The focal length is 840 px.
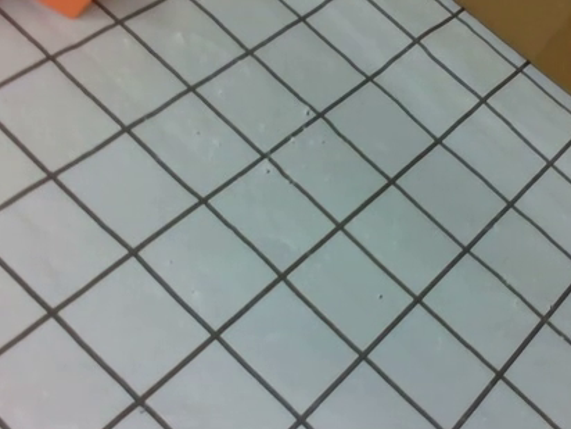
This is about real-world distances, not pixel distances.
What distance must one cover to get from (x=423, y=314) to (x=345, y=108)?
113mm

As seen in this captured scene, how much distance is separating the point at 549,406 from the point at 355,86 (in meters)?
0.18

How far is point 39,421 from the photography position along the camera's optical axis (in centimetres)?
30.4

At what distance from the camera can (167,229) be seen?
1.165 ft

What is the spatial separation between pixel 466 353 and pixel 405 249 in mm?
54

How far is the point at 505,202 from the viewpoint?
0.41 metres

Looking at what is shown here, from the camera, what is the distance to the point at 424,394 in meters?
0.34

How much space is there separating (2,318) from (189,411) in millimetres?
77

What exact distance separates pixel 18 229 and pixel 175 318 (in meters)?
0.07

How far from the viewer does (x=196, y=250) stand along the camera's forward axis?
0.35 m

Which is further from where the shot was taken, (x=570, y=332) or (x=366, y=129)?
(x=366, y=129)

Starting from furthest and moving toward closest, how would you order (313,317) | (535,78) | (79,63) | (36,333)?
(535,78), (79,63), (313,317), (36,333)

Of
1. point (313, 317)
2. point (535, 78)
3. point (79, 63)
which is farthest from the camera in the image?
point (535, 78)

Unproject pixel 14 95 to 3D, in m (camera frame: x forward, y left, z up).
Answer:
(0.372, 0.115, 0.051)

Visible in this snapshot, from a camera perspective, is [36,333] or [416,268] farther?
[416,268]

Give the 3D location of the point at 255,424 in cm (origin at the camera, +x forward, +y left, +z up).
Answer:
(32.1, 1.1, -8.0)

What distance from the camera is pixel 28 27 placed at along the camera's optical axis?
39.3 cm

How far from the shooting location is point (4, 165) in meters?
0.35

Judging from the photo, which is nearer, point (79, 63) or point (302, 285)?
point (302, 285)

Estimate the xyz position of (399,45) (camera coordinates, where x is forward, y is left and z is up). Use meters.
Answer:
(0.447, -0.061, 0.090)

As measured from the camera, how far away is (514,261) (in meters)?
0.39

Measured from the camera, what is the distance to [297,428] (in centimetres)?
32.4
